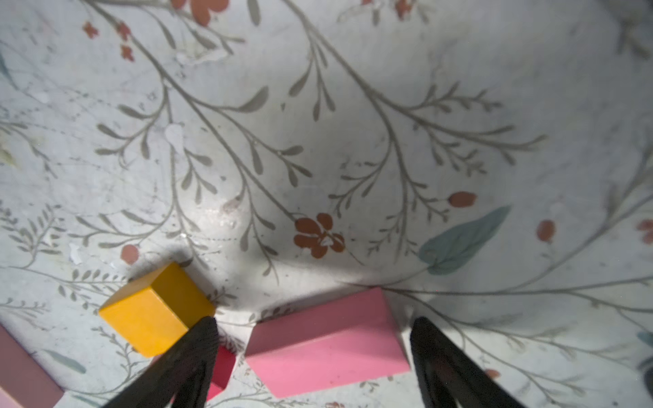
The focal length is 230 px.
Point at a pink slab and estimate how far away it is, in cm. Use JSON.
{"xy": [330, 346], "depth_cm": 8.6}
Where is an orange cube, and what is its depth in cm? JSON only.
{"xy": [160, 305], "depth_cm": 8.5}
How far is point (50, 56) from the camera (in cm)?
6.8
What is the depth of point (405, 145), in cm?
7.0
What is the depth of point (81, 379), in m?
0.137
